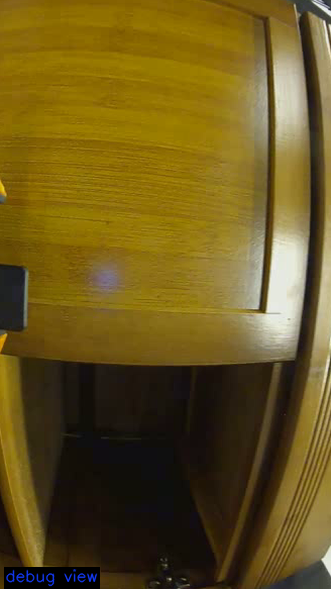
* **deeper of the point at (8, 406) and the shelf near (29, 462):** The shelf near (29, 462).
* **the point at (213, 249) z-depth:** 190 mm.
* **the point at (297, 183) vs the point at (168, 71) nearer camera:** The point at (168, 71).
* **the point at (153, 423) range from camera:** 596 mm.
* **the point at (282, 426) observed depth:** 225 mm.
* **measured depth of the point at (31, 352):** 182 mm.
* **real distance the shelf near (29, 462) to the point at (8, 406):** 91 mm.
